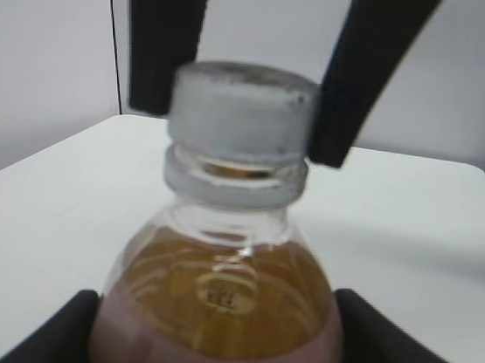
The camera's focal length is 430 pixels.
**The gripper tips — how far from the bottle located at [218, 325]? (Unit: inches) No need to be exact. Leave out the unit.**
1

